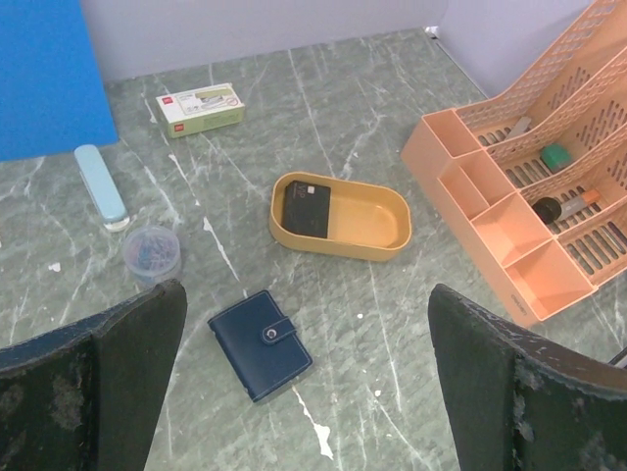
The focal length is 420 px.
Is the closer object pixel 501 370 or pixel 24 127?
pixel 501 370

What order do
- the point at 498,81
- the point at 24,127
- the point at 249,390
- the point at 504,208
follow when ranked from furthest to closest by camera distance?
the point at 498,81
the point at 504,208
the point at 24,127
the point at 249,390

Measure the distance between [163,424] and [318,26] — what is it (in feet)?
2.24

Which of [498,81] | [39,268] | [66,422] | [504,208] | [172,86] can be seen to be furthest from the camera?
[498,81]

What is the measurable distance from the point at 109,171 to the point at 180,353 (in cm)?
26.6

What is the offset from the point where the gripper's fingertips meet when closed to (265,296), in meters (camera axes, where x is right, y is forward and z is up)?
(-0.055, 0.355, -0.054)

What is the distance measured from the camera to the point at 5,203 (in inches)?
20.22

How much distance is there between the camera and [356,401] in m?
0.48

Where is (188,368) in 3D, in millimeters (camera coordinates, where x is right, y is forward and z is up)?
(-137, 465, -146)

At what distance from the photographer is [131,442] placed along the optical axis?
10.8 cm

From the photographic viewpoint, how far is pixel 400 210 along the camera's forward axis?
59.9 cm

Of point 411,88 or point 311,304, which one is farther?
point 411,88

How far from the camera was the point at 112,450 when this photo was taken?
98mm

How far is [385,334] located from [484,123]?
0.44 m

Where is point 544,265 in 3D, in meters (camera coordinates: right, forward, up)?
(0.322, 0.579, -0.042)

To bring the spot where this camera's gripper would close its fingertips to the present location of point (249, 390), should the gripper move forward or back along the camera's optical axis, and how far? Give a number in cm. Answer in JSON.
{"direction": "forward", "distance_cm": 30.4}

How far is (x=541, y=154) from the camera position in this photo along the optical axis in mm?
759

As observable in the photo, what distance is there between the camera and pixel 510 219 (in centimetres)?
60.7

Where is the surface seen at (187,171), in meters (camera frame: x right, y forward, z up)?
(-0.174, 0.591, 0.089)

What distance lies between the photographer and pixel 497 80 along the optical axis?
862 mm

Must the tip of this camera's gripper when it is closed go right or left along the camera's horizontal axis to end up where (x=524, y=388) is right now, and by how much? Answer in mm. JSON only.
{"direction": "right", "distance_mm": 42}

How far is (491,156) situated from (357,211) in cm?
24.2

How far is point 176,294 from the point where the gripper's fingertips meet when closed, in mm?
43

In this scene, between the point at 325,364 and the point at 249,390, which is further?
the point at 325,364

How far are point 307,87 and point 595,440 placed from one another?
730 millimetres

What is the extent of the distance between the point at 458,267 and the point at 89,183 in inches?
19.55

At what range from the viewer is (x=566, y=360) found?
8.0 cm
